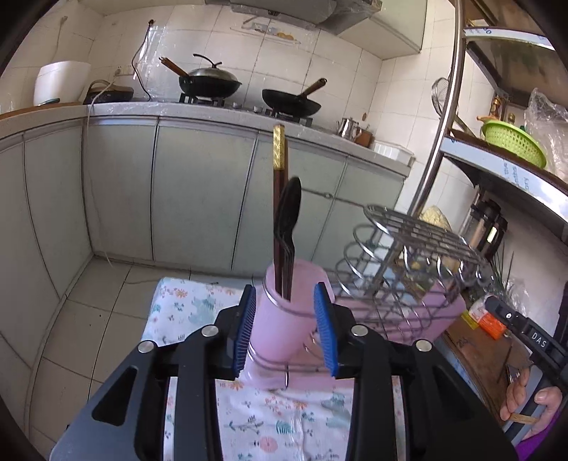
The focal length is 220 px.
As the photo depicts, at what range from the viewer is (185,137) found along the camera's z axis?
0.70 metres

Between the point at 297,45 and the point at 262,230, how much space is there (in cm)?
119.5

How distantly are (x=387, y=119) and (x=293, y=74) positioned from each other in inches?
26.09

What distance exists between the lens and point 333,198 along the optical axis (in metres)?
0.97

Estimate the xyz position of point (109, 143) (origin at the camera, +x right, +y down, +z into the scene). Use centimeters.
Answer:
(-70.6, -36.3, 61.2)

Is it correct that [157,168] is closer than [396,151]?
Yes

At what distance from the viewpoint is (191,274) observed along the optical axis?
102.8 centimetres

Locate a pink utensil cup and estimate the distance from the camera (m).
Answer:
(284,323), 0.174 m

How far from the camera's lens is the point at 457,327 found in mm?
365

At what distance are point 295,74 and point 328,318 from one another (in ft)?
4.80

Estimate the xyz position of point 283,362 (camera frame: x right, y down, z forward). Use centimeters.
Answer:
(-0.1, 14.6, 21.9)

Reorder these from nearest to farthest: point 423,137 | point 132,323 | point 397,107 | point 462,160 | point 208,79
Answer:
point 462,160, point 132,323, point 208,79, point 423,137, point 397,107

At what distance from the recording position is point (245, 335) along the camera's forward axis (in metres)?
0.08

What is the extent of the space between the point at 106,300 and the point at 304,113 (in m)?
1.28

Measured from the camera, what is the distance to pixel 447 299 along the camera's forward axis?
0.21m

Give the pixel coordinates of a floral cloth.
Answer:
(185, 308)

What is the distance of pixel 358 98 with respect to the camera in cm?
125.7

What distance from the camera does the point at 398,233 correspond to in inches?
5.59

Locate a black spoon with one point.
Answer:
(288,212)

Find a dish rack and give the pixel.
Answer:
(408, 248)

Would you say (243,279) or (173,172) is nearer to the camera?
(173,172)
